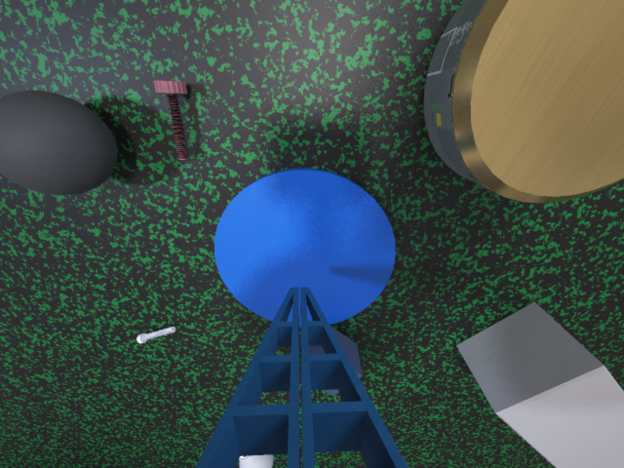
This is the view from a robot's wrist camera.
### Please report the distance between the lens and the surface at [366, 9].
Approximately 10.3 cm.

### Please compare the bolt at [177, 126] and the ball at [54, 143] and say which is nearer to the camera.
The ball.

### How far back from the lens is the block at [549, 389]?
Approximately 13.0 cm.

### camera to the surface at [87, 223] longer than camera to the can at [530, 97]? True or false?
True.

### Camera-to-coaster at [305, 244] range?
Approximately 14.4 cm.

